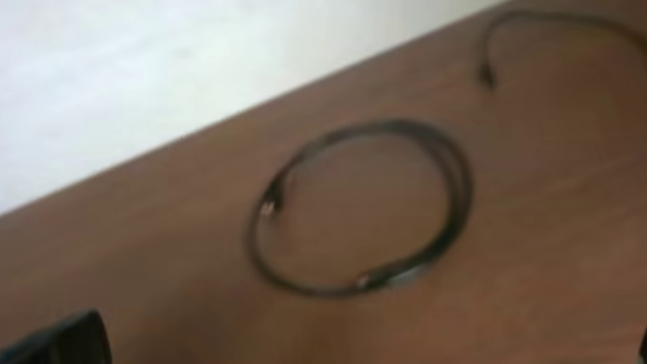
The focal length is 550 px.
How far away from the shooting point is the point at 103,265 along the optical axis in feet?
1.87

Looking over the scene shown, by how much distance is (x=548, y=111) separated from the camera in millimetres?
481

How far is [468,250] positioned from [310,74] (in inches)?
12.51

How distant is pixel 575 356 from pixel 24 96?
584 mm

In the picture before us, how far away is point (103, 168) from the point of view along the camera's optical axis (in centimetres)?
68.7

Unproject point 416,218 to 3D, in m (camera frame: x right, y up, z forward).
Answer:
(0.079, -0.031, 0.458)

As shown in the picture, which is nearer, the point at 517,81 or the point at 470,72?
the point at 517,81

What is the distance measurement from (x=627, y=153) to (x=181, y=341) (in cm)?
39.7

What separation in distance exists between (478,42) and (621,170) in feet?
0.78

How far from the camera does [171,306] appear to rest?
499 mm

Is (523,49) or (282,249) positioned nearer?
(282,249)

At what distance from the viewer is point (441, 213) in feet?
1.49

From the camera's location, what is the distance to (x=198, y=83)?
0.63 meters

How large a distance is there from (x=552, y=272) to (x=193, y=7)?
43.0cm

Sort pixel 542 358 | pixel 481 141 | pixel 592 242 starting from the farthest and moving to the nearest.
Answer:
pixel 481 141 → pixel 592 242 → pixel 542 358

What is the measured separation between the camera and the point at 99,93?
61.6cm

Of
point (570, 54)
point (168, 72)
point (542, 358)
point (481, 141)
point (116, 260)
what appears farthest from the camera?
point (168, 72)

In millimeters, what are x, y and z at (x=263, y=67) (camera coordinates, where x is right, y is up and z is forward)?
(-67, 132, 629)

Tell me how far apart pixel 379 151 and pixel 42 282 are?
368 mm

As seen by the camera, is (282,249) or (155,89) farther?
(155,89)

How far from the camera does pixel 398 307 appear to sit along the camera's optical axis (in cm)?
41.1

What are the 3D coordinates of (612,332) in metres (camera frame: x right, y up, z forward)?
(0.186, -0.097, 0.337)

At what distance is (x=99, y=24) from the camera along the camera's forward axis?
1.850 feet
